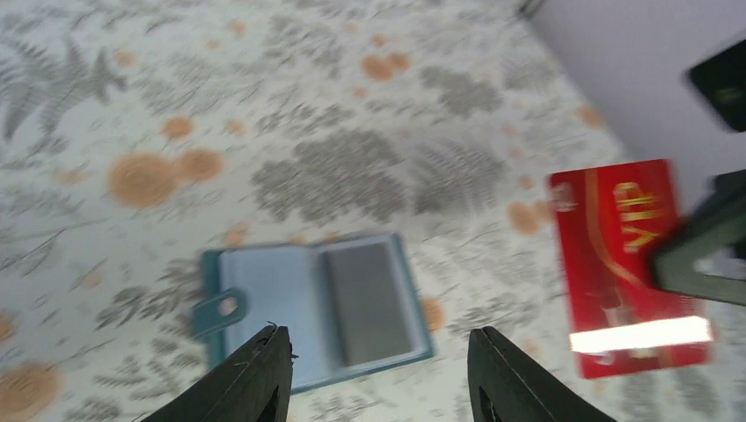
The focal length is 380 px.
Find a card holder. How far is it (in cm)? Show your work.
Position in the image: (330, 289)
Opposite edges: (192, 327), (419, 304)
Size in the image = √((419 - 192)² + (327 - 304)²) = 228 px
Actual size ≈ 15.6 cm
Distance = focal length × actual size / size in the image = 380 × 15.6 / 228 = 26.0 cm
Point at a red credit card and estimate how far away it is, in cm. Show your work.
Position in the image: (640, 325)
Opposite edges: (617, 165), (645, 370)
Size in the image = √((645 - 617)² + (370 - 165)²) = 207 px
Actual size ≈ 8.4 cm
Distance = focal length × actual size / size in the image = 380 × 8.4 / 207 = 15.4 cm
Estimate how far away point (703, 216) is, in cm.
15.6
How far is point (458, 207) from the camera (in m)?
0.390
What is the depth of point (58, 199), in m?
0.249
